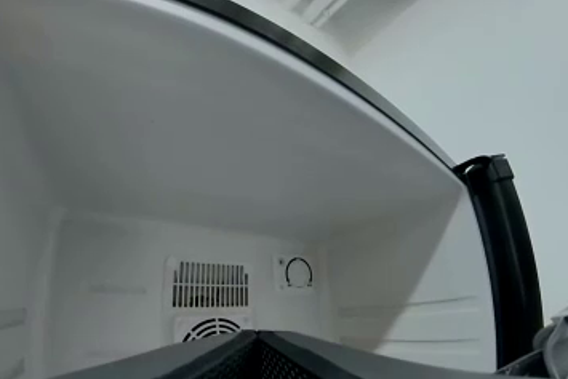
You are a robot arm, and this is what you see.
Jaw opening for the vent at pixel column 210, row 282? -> approx. 4.8 cm
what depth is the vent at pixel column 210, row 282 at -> approx. 25.3 cm
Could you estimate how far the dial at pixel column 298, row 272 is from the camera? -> approx. 31.4 cm
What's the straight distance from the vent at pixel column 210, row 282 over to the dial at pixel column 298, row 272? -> approx. 12.3 cm
